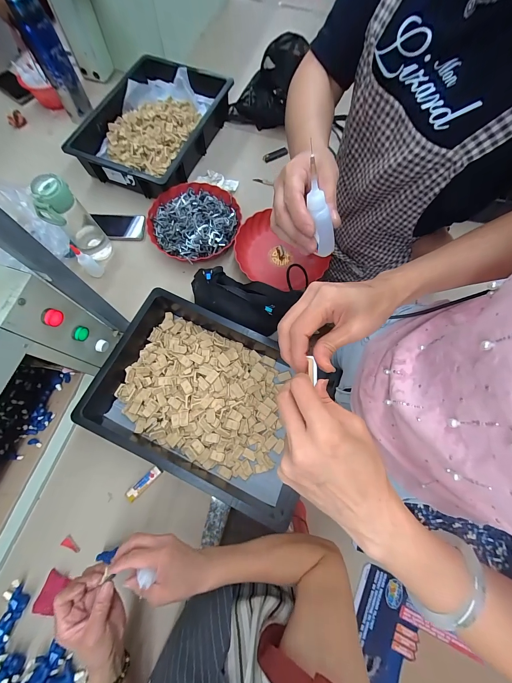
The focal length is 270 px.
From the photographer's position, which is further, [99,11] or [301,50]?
[99,11]

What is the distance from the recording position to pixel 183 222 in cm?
69.8

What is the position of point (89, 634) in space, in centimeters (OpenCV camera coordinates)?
(-22.3, 39.3, 36.2)

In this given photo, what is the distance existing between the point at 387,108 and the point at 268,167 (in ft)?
1.85

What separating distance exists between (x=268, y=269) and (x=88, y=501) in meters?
0.68

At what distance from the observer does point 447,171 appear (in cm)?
36.2

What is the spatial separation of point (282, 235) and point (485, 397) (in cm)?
23.3

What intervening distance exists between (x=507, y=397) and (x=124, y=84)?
3.969ft

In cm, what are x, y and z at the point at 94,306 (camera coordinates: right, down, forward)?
(-31.3, -6.7, 52.1)

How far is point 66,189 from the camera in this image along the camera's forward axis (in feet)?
1.89

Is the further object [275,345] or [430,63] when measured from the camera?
[275,345]

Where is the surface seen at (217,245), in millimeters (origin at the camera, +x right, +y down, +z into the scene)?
(-99, -246, 691)

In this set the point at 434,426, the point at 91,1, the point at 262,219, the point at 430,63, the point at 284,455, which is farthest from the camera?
the point at 91,1

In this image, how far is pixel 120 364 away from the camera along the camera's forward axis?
607 millimetres

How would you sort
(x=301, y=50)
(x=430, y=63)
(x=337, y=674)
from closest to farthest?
(x=337, y=674)
(x=430, y=63)
(x=301, y=50)

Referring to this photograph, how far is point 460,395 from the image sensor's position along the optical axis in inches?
9.27

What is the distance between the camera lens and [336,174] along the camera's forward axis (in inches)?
11.63

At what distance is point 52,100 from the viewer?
0.93m

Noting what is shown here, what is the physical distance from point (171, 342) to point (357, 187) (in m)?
0.48

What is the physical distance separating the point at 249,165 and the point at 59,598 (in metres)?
1.06

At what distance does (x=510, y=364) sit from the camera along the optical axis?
190 millimetres

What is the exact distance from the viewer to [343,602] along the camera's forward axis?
0.36m

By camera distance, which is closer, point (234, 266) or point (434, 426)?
point (434, 426)
